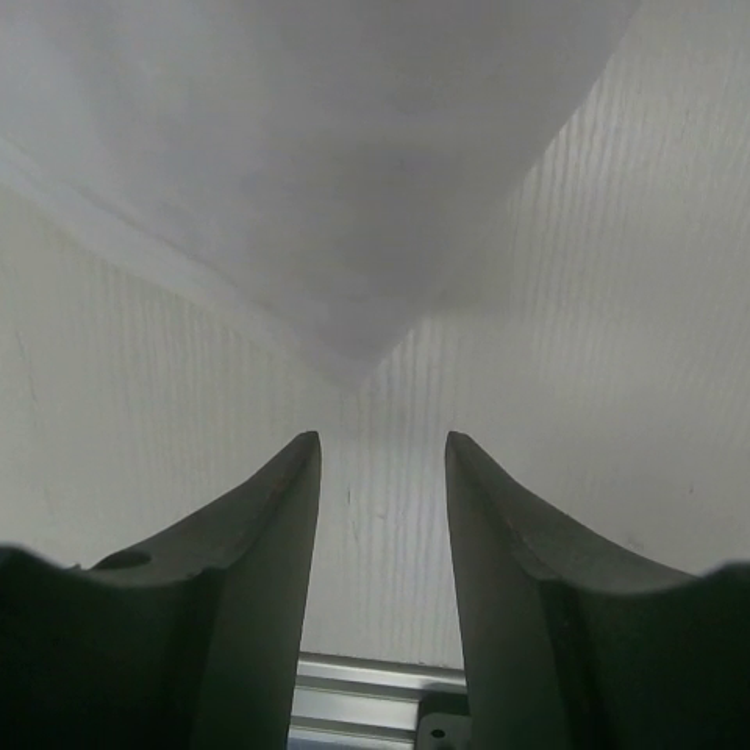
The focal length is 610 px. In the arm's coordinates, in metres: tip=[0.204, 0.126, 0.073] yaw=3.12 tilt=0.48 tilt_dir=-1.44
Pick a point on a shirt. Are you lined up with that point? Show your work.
Shirt: pixel (288, 172)
Going straight down, the gripper lands at: (394, 360)
Error right in the image ~ -0.032 m
Error up in the image ~ 0.061 m
Image right, in the arm's axes = (cos(yaw), sin(yaw)) = (cos(3.12), sin(3.12)) = (-1.000, 0.022)
Image up, in the arm's axes = (-sin(yaw), cos(yaw)) = (-0.022, -1.000)
Move = error right * image right + error up * image up = -0.032 * (-1.000, 0.022) + 0.061 * (-0.022, -1.000) = (0.031, -0.062) m
New position = tip + move = (0.204, 0.126) + (0.031, -0.062) = (0.235, 0.064) m
Length of the move = sqrt(0.031**2 + (-0.062)**2) = 0.069 m
Lined up (within 0.02 m)? 0.069 >= 0.02, so no
